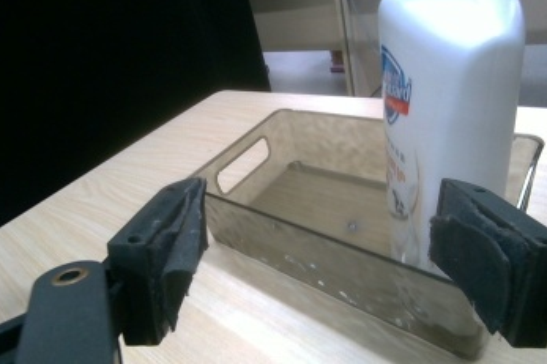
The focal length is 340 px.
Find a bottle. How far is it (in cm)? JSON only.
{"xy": [451, 29], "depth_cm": 12.5}
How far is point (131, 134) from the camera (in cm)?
139.8
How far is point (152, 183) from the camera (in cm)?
49.1
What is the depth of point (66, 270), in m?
0.064
